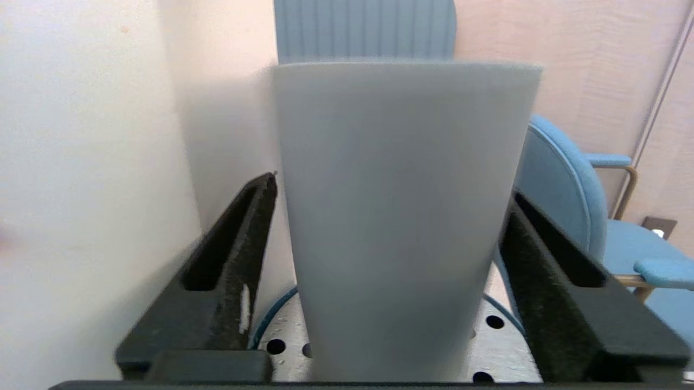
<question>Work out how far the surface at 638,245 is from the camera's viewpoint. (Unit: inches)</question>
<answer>41.9 in</answer>
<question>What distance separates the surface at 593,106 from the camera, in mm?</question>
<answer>1084 mm</answer>
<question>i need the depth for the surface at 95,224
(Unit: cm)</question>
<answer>9.5 cm</answer>
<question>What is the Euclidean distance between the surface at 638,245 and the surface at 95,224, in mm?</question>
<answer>1359 mm</answer>
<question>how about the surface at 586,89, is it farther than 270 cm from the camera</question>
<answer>no</answer>
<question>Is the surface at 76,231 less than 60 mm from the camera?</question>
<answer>no</answer>
